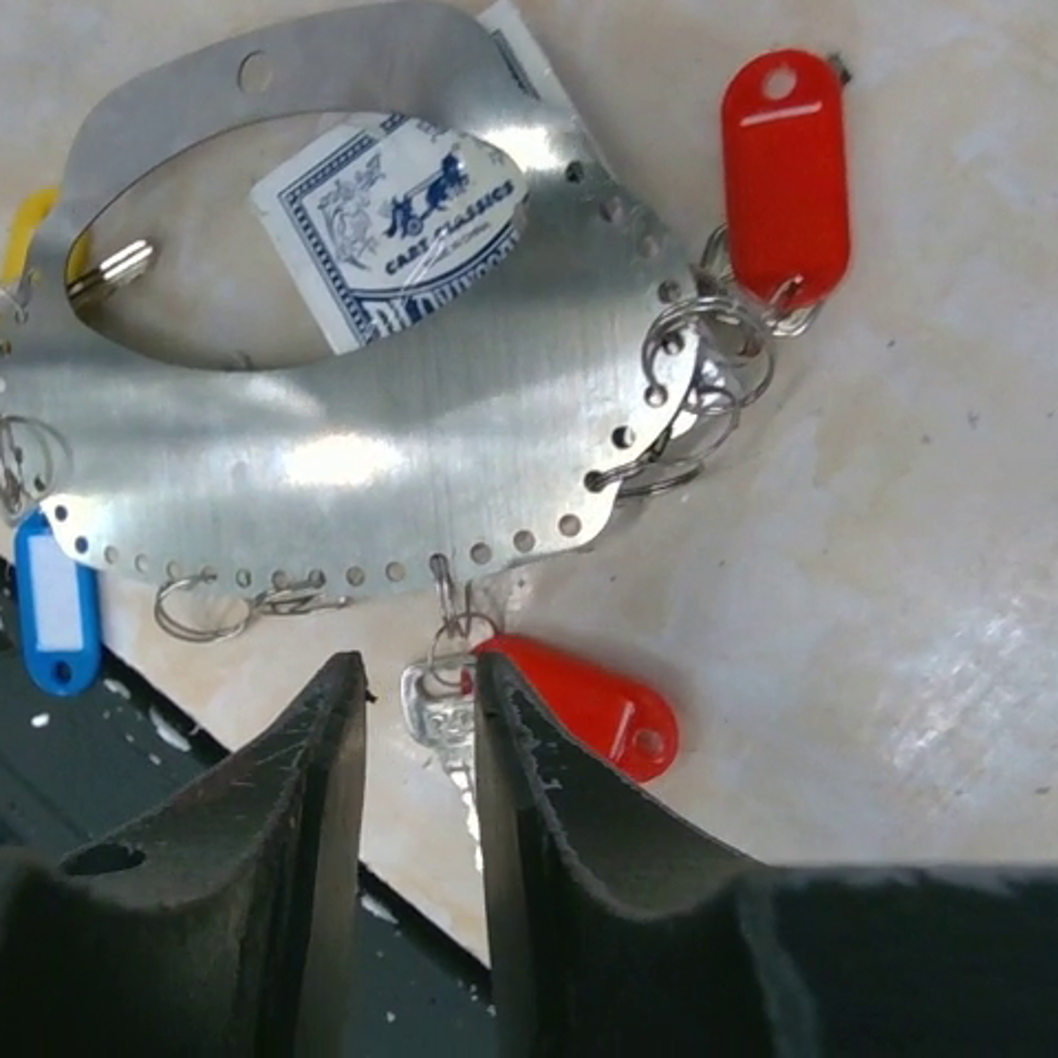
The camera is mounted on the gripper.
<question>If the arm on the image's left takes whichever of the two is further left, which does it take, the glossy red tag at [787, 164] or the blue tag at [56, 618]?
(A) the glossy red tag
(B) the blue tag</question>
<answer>(B) the blue tag</answer>
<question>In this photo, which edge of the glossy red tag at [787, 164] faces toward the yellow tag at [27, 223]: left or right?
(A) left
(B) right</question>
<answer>(A) left</answer>
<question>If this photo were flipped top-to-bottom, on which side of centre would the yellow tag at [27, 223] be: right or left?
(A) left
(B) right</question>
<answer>(A) left</answer>
